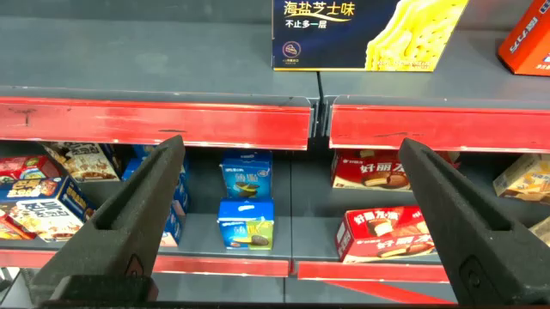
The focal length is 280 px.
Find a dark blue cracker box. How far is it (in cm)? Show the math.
Pixel: (247, 164)
Endpoints: (223, 174), (271, 174)
Span in pixels = 271 - 223 = 48 px
Real span: about 8.8 cm
Depth = focal length * real span / span in pixels = 280 * 8.8 / 48 = 51.3 cm
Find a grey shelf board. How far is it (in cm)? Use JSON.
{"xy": [473, 81], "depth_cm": 24.1}
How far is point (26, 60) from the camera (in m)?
0.263
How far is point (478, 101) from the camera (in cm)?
22.6
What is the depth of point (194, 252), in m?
0.514
